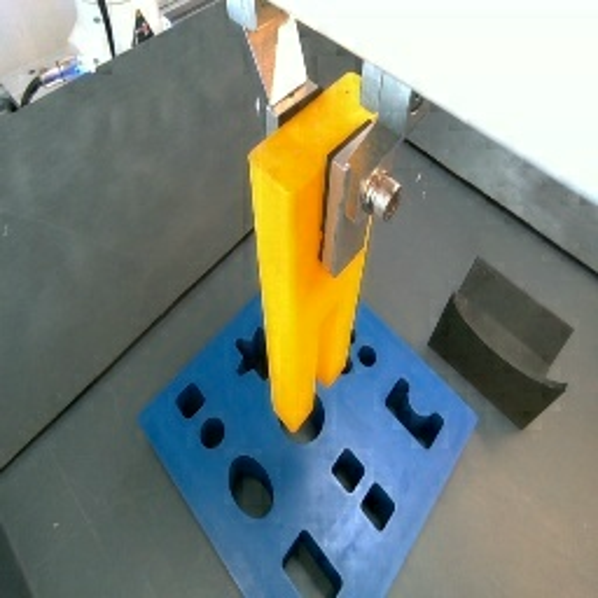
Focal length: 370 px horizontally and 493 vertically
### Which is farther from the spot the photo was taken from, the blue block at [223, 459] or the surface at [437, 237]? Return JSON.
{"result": "surface at [437, 237]"}

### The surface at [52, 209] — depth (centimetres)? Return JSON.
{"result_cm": 37.4}

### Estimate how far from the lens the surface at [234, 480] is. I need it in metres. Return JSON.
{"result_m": 0.341}

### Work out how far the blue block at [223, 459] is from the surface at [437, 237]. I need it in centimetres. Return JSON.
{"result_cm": 37.3}

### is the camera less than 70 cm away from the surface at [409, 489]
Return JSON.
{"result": true}

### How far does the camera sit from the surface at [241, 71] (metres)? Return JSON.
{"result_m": 0.483}

